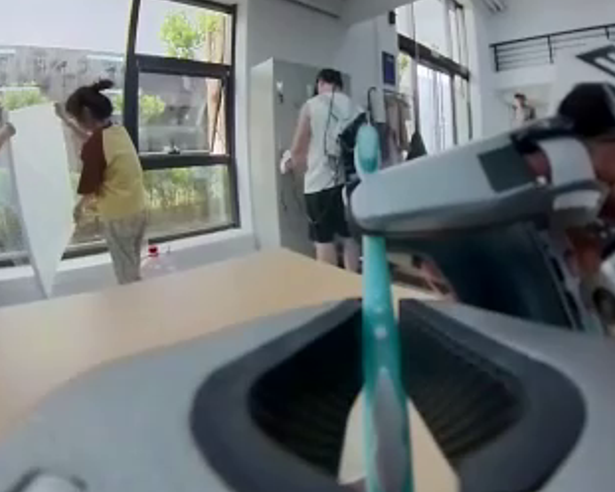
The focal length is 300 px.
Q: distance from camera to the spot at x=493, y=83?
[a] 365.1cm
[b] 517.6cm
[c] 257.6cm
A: b
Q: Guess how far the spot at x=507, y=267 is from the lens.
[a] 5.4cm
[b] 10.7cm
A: b
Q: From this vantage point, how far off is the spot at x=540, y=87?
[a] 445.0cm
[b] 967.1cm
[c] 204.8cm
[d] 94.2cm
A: a
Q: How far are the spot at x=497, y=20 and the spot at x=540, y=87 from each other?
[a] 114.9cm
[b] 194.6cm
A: b
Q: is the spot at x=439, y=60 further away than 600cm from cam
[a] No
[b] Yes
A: a
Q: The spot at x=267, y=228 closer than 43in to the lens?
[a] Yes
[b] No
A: b
